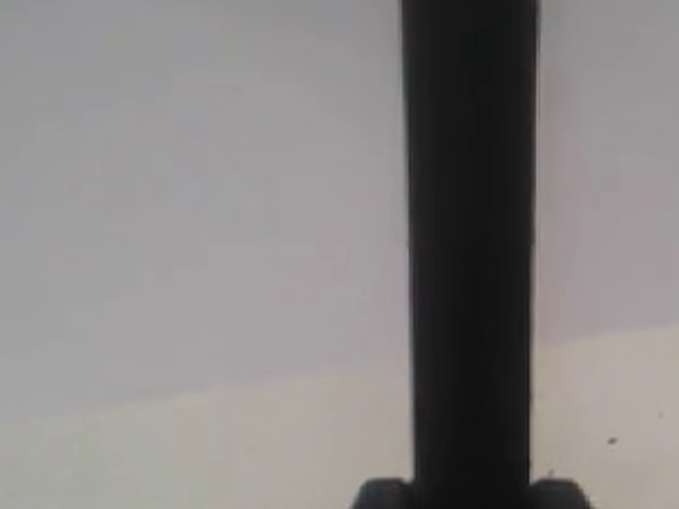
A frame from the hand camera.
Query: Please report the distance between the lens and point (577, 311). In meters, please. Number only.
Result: 0.193
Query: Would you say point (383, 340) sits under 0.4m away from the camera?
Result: yes
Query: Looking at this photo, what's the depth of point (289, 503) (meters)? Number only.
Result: 0.205
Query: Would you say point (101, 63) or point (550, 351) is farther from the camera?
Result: point (550, 351)
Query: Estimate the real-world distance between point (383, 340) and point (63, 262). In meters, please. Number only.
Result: 0.054
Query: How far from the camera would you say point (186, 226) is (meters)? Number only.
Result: 0.180
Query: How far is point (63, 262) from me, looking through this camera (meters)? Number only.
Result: 0.181
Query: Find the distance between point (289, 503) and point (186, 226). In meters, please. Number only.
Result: 0.058
